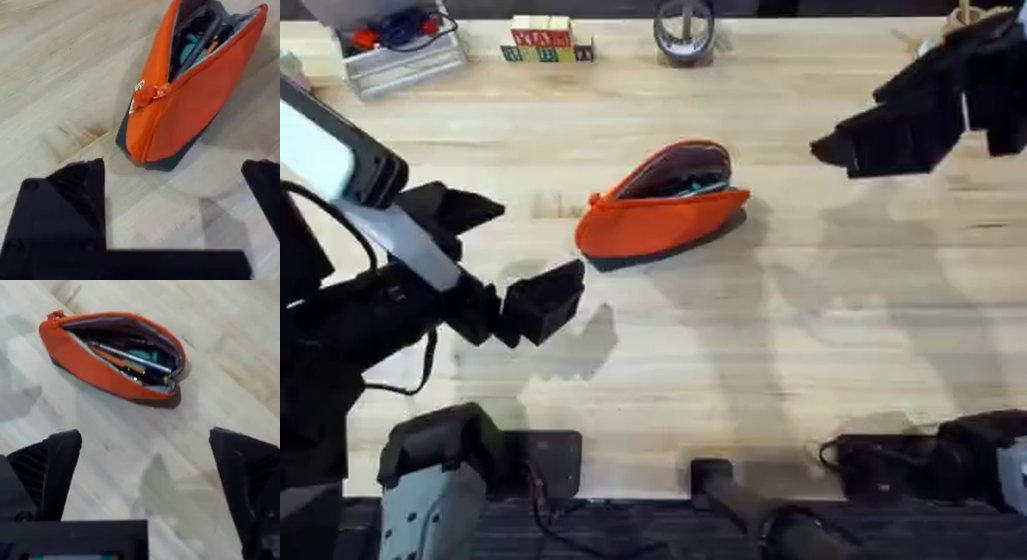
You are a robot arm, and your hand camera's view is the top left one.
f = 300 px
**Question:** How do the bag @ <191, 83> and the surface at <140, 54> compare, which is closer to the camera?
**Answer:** bag @ <191, 83>

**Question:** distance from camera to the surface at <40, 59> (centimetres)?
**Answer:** 40.8

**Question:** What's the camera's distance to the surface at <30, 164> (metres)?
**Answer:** 0.348

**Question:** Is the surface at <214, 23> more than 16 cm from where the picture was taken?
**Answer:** yes

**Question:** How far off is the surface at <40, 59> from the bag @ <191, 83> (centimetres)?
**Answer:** 22.0

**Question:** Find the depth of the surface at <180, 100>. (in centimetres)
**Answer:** 30.7

